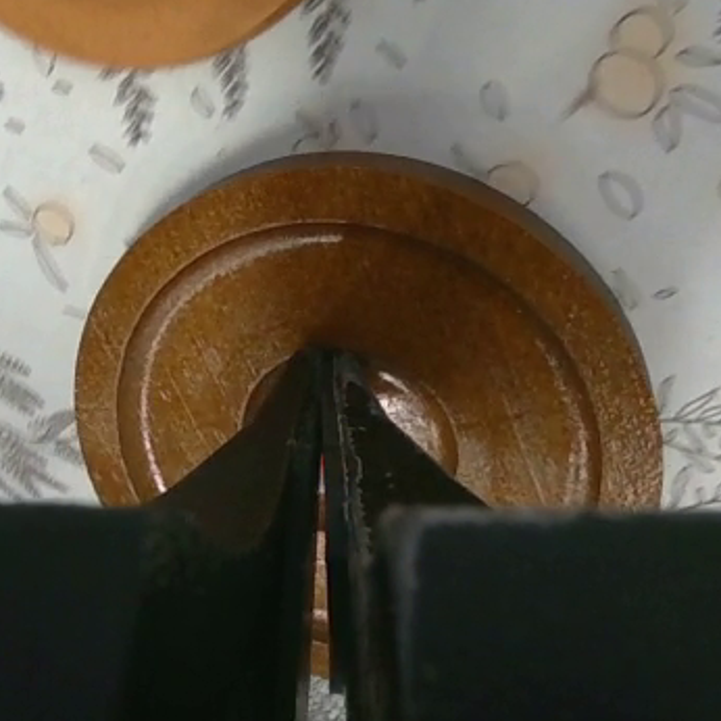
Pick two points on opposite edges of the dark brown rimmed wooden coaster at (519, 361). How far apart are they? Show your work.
Actual span ≈ 9.8 cm
Opposite edges: (86, 326), (630, 331)
Span in the image = √((630 - 86)² + (331 - 326)²) = 544 px
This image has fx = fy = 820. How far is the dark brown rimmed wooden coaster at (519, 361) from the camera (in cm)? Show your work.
Depth = focal length × actual span / span in the image = 820 × 9.8 / 544 = 14.8 cm
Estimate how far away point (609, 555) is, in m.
0.033
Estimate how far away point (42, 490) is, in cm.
18.6
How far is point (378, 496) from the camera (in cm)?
8.0
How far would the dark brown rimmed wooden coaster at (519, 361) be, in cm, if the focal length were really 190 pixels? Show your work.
Depth = focal length × actual span / span in the image = 190 × 9.8 / 544 = 3.4 cm
